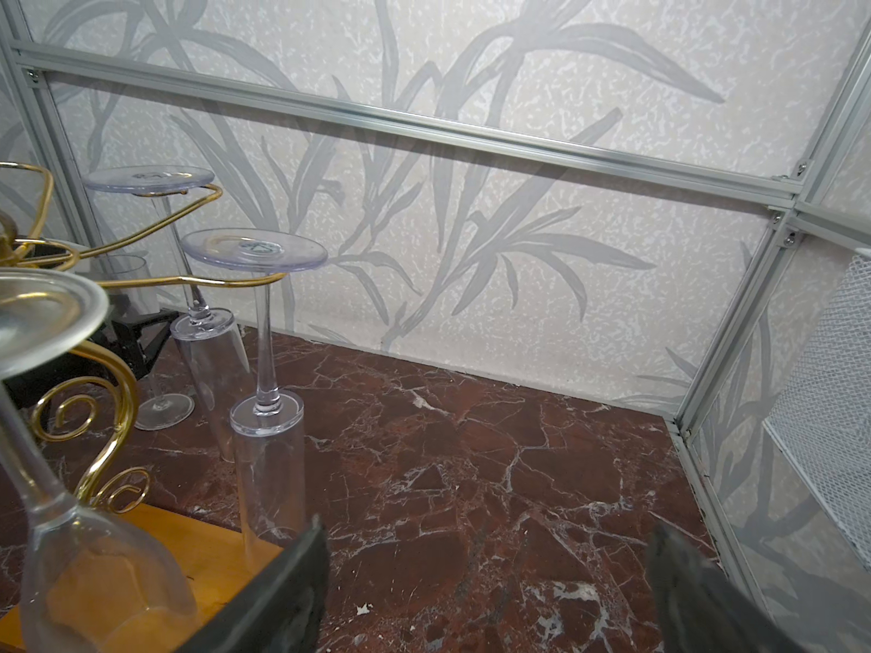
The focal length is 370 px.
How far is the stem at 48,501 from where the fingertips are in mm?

Approximately 174 mm.

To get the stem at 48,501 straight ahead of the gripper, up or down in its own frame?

Down.

